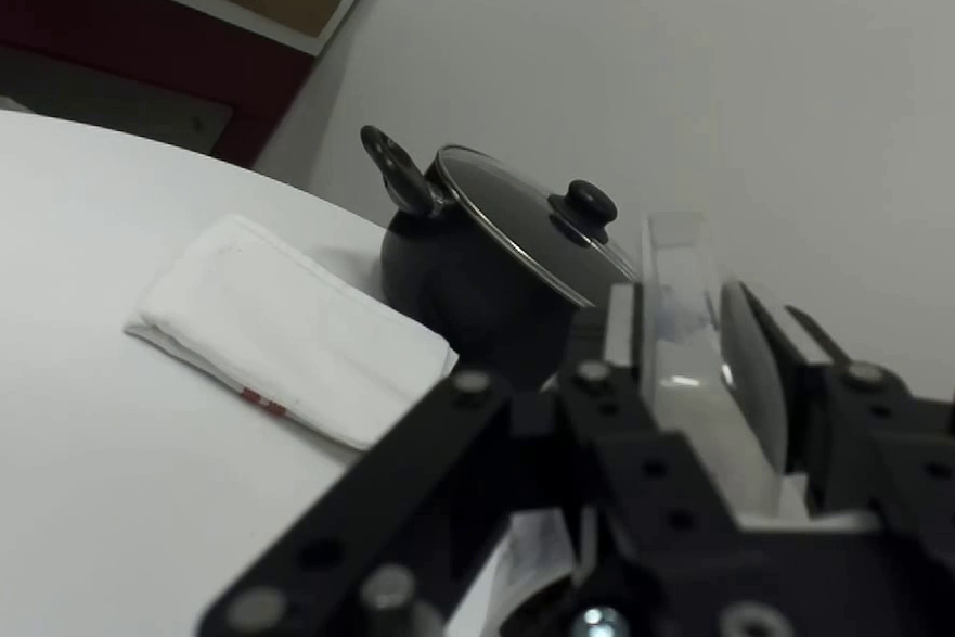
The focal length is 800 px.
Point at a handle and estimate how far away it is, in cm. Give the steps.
Pixel: (409, 188)
Endpoints: (364, 127), (428, 216)
Apparent size = sqrt((428 - 364)^2 + (216 - 127)^2) = 110 px
True size: about 7.4 cm
Depth = focal length * true size / apparent size = 800 * 7.4 / 110 = 53.8 cm
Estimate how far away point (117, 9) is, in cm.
87.6
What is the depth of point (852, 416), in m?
0.117
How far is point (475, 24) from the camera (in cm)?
113.8
